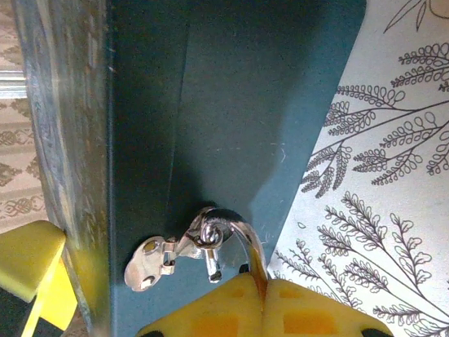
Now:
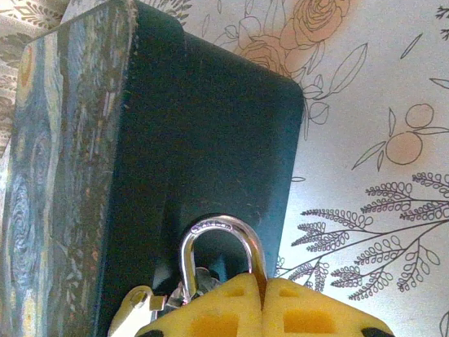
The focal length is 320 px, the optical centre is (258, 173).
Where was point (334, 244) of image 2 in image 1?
[358, 125]
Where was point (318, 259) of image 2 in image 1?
[340, 143]
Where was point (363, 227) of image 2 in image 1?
[393, 104]
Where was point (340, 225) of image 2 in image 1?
[365, 103]
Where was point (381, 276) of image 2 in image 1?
[409, 158]
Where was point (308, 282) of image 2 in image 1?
[329, 168]
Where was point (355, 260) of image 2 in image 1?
[381, 143]
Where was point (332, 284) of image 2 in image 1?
[354, 169]
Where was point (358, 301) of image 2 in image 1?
[381, 186]
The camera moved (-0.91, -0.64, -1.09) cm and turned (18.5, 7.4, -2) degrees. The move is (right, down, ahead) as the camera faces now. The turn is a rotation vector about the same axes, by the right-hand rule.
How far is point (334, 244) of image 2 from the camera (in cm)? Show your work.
Same point in image 1: (358, 125)
Lens distortion: small
Corrected for the turn = (358, 125) rotated by (-18.5, -7.4, 2) degrees = (314, 232)
Shift in x = 314 - 334 = -20 px
Pixels from centre = 314 - 258 = 56 px
Depth = (focal length * move right - pixels from centre * move ahead) / shift = (320 * (-0.91) - 56 * (-1.09)) / (-20) = (-291.2 - (-61.04)) / (-20) = -230.16 / (-20) = 11.5 cm
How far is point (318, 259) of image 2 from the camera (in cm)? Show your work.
Same point in image 1: (340, 143)
Lens distortion: small
Corrected for the turn = (340, 143) rotated by (-18.5, -7.4, 2) degrees = (297, 250)
Shift in x = 297 - 318 = -21 px
Pixels from centre = 297 - 258 = 39 px
Depth = (focal length * move right - pixels from centre * move ahead) / shift = (320 * (-0.91) - 39 * (-1.09)) / (-21) = (-291.2 - (-42.51)) / (-21) = -248.69 / (-21) = 11.8 cm
